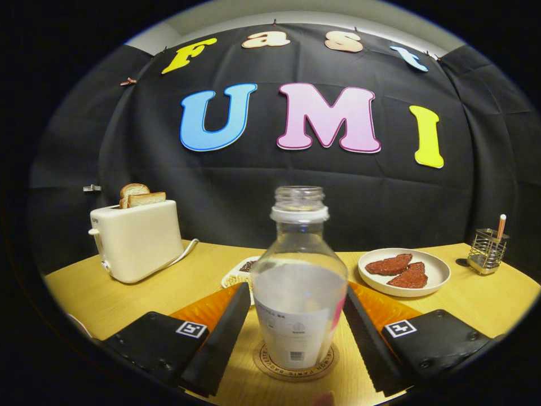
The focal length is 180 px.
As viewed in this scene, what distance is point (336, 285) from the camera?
0.094m

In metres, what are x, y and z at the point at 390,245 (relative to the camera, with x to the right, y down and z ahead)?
(0.424, 0.173, 0.545)

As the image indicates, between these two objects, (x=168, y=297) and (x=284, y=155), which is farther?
(x=284, y=155)

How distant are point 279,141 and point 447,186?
0.682 meters

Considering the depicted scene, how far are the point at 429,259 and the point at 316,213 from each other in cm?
38.6

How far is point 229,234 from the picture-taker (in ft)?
2.077

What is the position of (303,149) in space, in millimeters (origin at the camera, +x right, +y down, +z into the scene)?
(100, -198, 559)

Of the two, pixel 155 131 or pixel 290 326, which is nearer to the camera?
pixel 290 326

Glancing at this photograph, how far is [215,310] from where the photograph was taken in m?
0.101

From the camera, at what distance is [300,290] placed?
9.3 centimetres

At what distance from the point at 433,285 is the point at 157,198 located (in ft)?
1.964

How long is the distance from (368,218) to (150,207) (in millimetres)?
619

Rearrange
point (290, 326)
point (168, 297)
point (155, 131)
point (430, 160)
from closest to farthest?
point (290, 326)
point (168, 297)
point (430, 160)
point (155, 131)

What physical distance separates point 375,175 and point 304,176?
0.239m

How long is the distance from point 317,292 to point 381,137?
0.629 m

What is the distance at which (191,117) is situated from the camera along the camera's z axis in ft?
2.015

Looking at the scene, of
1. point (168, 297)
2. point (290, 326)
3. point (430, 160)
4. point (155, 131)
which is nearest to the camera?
point (290, 326)

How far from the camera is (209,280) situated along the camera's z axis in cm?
30.3

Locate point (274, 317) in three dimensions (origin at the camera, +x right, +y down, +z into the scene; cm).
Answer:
(-0.1, 8.2, 9.5)

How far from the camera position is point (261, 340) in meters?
0.155

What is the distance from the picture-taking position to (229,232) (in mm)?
632

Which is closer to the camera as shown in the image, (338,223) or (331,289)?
(331,289)

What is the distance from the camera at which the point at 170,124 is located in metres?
0.634
